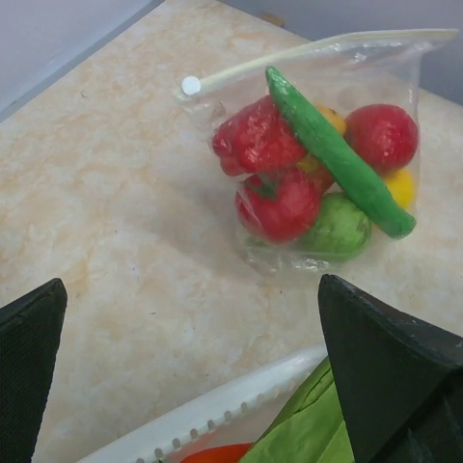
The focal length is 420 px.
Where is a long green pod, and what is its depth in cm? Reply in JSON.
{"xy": [363, 185], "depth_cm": 35.8}
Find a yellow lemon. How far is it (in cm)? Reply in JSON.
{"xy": [399, 182], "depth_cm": 38.6}
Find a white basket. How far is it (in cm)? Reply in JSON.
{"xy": [229, 415], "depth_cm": 25.8}
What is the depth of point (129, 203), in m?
0.512
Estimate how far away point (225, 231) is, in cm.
49.4
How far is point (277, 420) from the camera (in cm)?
24.7
